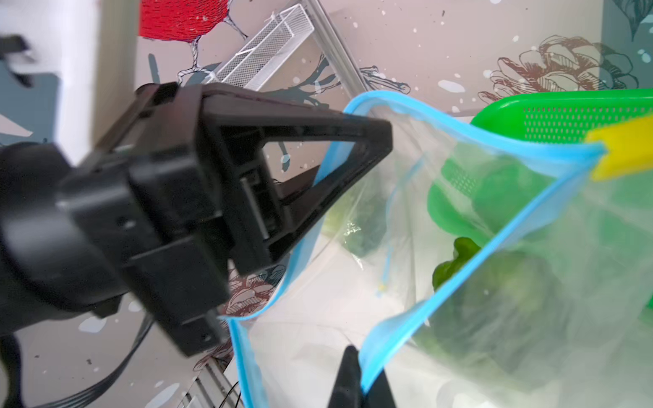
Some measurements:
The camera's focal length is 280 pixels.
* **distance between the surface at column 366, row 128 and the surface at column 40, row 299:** 12.8 cm
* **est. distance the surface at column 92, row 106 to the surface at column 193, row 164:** 3.3 cm
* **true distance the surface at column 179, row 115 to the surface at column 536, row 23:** 62.9 cm
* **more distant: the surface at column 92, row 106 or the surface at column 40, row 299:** the surface at column 40, row 299
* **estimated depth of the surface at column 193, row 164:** 7.4 cm
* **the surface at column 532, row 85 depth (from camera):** 53.8 cm
